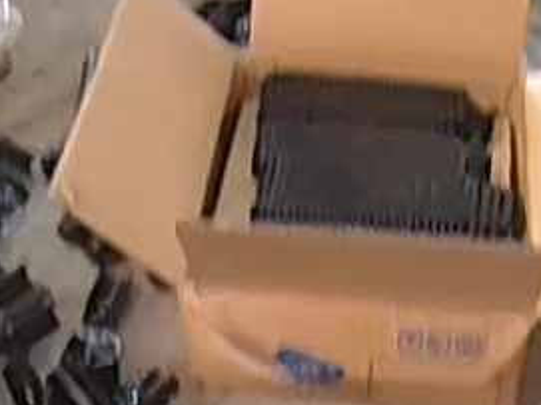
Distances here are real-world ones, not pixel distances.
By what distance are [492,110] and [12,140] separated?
0.488m

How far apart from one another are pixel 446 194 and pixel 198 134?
0.221m

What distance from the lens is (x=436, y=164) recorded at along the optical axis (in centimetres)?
107.2

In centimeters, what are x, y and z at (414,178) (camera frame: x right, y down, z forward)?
(12.6, -2.2, 105.7)

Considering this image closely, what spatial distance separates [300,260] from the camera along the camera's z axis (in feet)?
2.937

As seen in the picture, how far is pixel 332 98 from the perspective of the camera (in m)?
1.149

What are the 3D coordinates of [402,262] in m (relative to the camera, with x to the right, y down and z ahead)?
(0.098, 0.044, 0.897)

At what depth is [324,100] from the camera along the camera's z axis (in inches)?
45.02

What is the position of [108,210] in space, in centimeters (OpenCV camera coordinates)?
(-12.5, 0.6, 92.1)

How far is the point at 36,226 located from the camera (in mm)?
1145

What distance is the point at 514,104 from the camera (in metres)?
1.143

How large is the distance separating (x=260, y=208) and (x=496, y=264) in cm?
24.2

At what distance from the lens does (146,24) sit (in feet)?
3.420

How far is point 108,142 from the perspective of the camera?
0.948m

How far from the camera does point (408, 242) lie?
2.909 ft

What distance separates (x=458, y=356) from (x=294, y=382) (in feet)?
0.436
